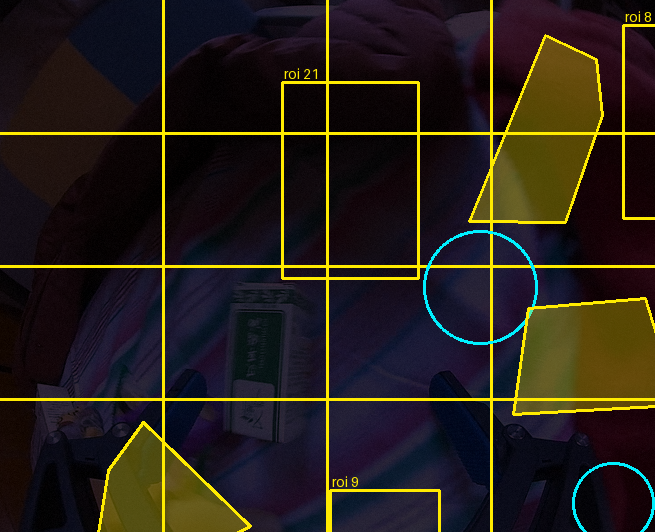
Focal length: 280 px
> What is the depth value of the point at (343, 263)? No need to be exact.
14 cm
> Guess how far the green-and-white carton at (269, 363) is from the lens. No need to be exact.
10 cm
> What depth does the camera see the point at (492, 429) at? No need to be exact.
6 cm
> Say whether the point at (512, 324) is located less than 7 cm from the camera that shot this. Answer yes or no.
no
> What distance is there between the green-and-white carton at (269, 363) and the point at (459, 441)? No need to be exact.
8 cm
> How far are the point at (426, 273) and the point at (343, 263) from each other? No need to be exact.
4 cm
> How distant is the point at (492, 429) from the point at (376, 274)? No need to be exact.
9 cm
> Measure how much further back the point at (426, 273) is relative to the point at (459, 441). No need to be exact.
5 cm
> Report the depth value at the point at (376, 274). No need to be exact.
14 cm
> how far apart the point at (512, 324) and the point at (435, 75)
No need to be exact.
13 cm
